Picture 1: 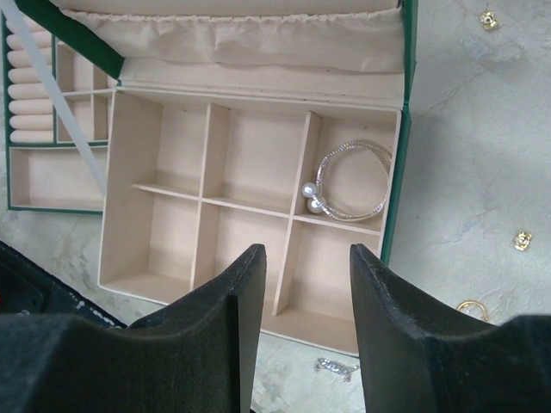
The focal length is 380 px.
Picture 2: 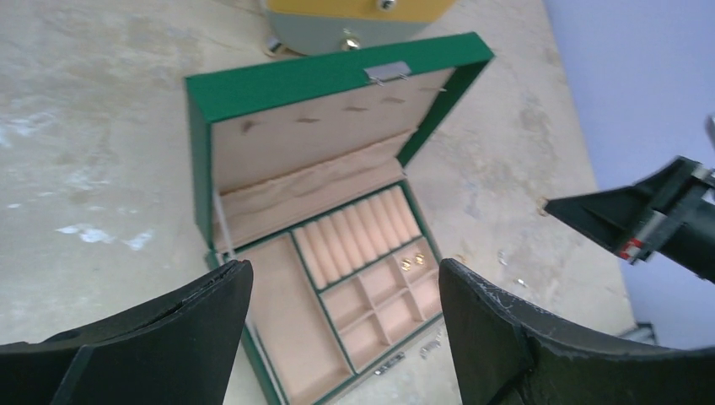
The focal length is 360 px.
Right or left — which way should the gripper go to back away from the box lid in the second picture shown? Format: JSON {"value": "right"}
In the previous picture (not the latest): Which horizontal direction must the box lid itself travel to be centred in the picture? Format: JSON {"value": "right"}
